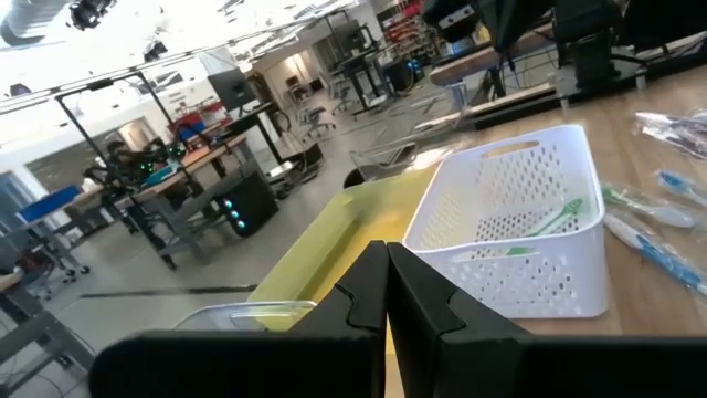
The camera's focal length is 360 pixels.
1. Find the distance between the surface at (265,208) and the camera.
153.4in
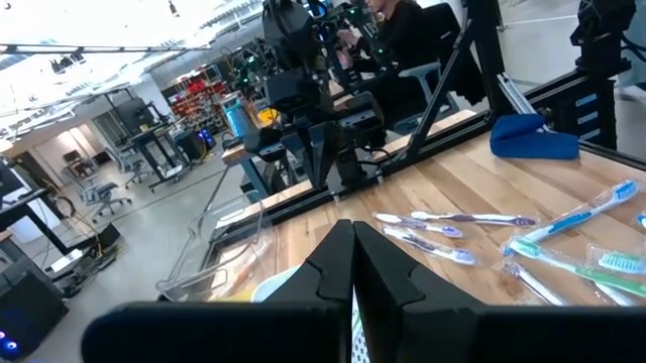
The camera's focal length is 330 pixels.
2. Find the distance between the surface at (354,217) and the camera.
26.3in
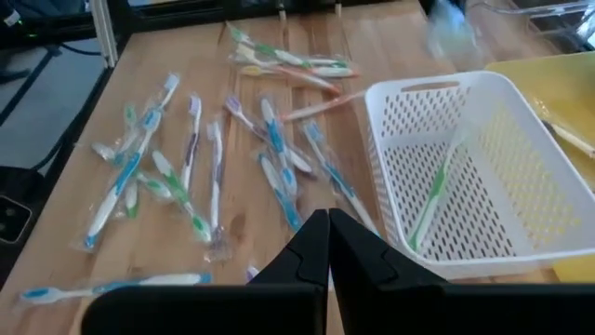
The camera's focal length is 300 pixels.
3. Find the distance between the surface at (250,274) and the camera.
11.5in
